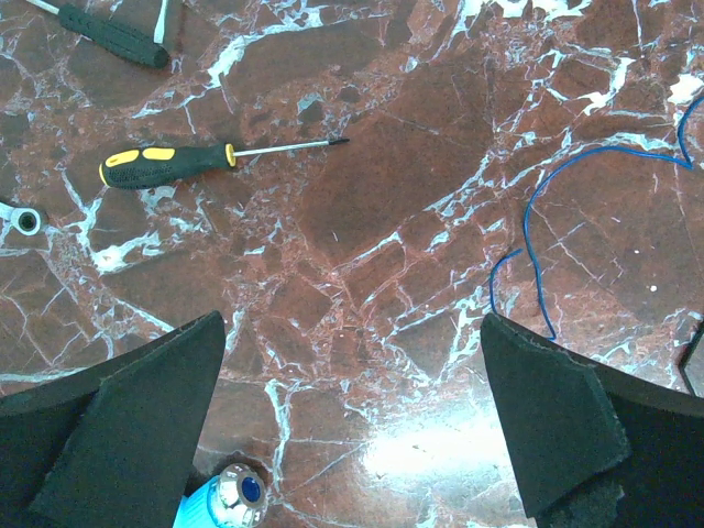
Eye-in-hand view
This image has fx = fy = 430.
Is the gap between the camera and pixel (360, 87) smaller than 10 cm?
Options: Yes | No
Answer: No
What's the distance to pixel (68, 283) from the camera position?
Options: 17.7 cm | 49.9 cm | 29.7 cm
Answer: 29.7 cm
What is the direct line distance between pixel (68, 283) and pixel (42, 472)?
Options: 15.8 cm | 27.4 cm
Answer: 27.4 cm
